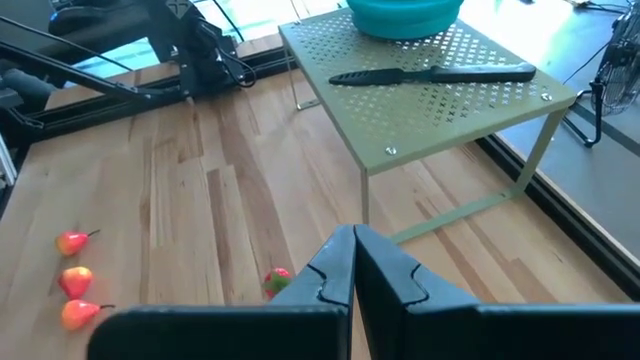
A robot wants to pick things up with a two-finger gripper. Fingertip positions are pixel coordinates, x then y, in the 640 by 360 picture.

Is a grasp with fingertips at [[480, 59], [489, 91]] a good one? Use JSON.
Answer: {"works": true}

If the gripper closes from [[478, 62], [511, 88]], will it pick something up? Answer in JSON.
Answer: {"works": true}

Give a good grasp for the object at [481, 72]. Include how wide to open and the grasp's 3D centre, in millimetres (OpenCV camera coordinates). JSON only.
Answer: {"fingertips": [[481, 60], [485, 90]], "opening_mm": 56, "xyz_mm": [171, -114, 349]}

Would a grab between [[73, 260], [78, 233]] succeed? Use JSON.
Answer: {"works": true}

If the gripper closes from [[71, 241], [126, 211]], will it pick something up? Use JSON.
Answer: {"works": false, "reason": "finger_hits_object"}

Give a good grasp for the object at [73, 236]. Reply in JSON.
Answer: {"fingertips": [[71, 231], [81, 261]]}

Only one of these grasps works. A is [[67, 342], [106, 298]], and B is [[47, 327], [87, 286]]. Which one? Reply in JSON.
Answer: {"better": "A", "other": "misses"}

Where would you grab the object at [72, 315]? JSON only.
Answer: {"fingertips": [[66, 341], [102, 296]]}

